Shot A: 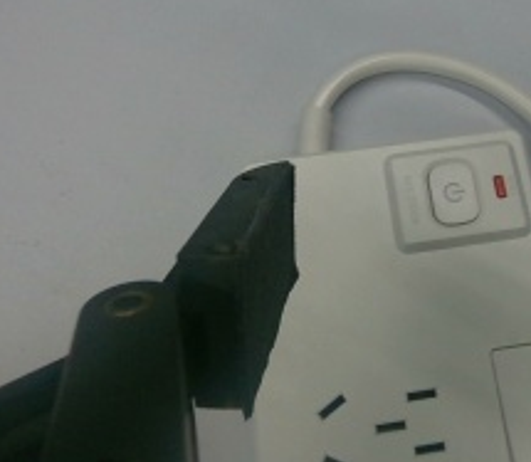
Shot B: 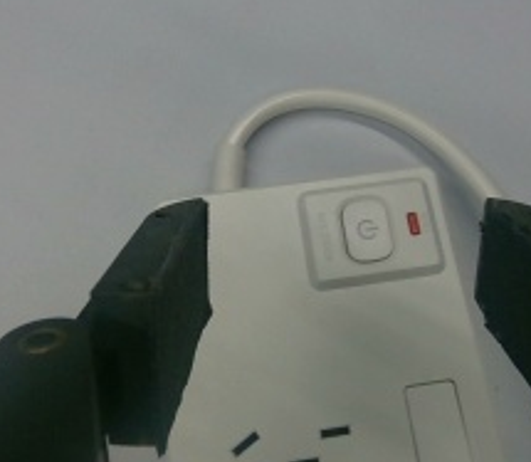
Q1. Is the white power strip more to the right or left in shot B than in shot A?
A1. left

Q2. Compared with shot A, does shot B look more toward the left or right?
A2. right

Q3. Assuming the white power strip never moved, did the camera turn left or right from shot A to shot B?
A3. right

